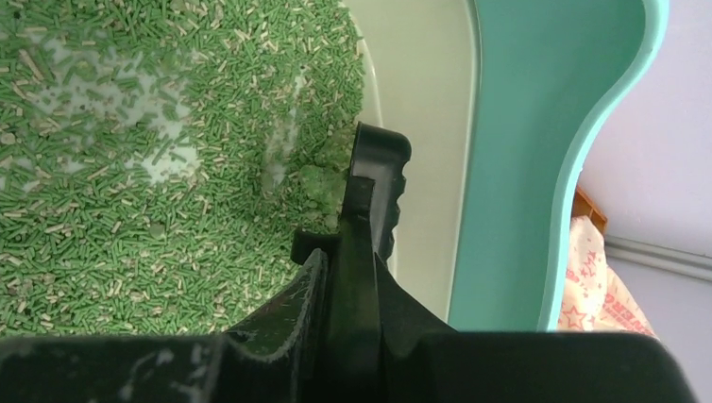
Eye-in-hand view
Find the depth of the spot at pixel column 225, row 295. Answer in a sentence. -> The distance from the camera to the spot at pixel column 225, row 295 comes out to 24.1 cm.
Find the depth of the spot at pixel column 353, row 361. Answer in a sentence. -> The distance from the camera to the spot at pixel column 353, row 361 comes out to 7.6 cm.
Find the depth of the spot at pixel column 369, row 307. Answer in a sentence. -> The distance from the camera to the spot at pixel column 369, row 307 comes out to 9.1 cm.
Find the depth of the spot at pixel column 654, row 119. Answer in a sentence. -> The distance from the camera to the spot at pixel column 654, row 119 comes out to 41.8 cm.
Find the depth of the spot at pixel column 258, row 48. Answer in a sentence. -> The distance from the camera to the spot at pixel column 258, row 48 comes out to 21.9 cm.
